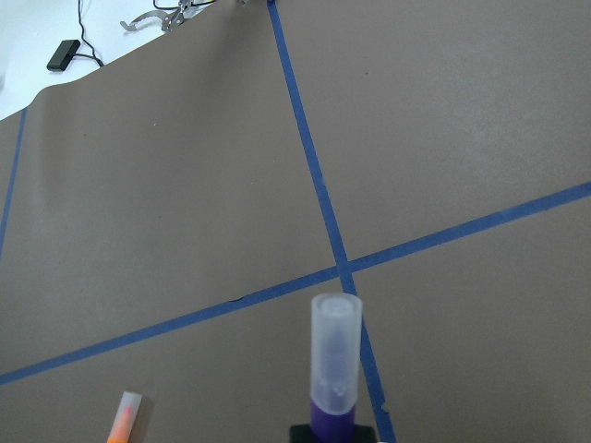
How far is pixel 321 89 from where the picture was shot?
0.431 meters

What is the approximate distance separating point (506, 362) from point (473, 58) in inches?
10.35

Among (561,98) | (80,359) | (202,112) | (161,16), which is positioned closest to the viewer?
(561,98)

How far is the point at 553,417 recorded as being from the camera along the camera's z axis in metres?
0.249

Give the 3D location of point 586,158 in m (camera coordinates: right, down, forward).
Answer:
(0.212, -0.045, 0.309)

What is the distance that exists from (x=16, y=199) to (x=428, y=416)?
52.7 centimetres

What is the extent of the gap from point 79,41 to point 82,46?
20mm

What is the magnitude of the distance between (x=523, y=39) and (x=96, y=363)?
1.557 feet

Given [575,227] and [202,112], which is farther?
[202,112]

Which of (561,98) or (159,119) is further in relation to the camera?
(159,119)

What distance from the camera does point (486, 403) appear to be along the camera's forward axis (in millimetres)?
264

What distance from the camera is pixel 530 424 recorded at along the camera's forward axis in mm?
252

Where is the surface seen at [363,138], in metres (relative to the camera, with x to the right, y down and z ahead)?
(0.061, -0.074, 0.386)

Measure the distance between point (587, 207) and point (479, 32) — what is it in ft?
0.640

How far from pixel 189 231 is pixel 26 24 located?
3.065 ft

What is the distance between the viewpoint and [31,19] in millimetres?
1004

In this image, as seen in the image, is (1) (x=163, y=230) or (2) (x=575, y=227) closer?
(2) (x=575, y=227)

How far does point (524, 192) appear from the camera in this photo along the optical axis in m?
0.314

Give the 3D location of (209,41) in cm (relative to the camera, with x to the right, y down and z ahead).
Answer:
(-10.9, -22.4, 53.6)

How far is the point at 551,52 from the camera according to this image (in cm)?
35.9

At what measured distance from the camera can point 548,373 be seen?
0.260m

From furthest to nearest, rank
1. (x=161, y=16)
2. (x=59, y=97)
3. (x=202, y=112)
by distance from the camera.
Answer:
(x=161, y=16), (x=59, y=97), (x=202, y=112)

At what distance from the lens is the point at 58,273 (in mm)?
446
